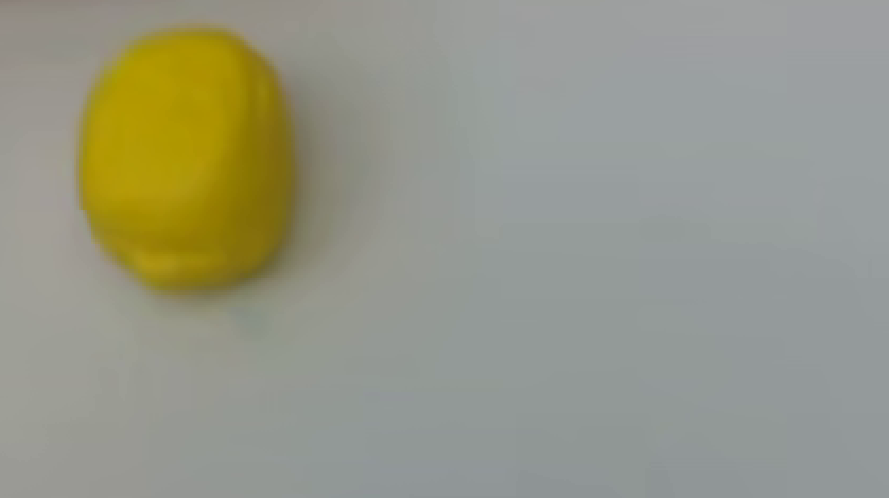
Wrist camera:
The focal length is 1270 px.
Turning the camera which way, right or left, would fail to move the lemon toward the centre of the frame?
right

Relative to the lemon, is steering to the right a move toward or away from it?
away from

